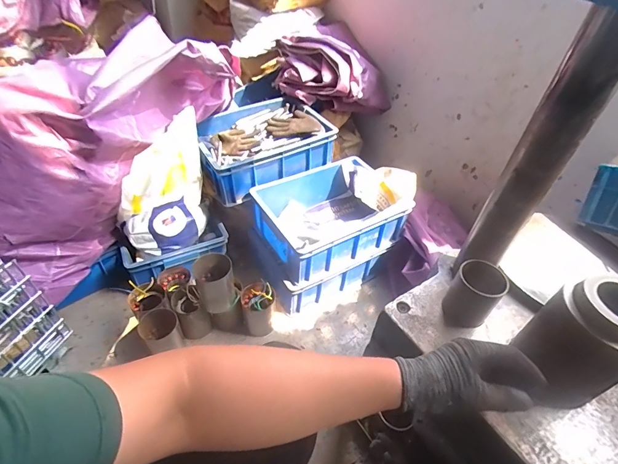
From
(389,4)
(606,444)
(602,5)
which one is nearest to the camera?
(602,5)

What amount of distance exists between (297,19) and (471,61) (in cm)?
62.7

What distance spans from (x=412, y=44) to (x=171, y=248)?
1028mm

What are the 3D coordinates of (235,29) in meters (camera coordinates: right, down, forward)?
(-0.306, -0.846, 1.490)

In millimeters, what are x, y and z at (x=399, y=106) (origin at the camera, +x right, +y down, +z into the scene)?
(337, -466, 1328)

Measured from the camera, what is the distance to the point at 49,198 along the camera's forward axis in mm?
793

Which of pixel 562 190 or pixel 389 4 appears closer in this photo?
pixel 562 190

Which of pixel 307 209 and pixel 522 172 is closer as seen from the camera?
pixel 522 172

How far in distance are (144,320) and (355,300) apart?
1.979 ft

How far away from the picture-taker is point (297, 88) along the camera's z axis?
1.181 meters

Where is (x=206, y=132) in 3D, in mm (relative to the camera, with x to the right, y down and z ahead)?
(-330, -321, 1153)

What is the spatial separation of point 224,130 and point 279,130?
18.3 cm

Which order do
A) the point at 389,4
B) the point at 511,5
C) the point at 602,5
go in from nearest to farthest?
the point at 602,5, the point at 511,5, the point at 389,4

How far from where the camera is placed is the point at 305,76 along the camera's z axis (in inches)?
47.58

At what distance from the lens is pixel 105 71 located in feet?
2.705

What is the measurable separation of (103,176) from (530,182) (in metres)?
0.837

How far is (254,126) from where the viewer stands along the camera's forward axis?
116.5cm

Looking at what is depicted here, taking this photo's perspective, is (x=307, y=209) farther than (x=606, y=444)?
Yes

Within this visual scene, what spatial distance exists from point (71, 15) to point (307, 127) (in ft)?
2.782

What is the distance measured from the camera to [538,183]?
0.479 meters

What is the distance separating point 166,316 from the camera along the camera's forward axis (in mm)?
923

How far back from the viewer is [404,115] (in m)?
1.324

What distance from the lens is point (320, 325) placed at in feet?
3.431
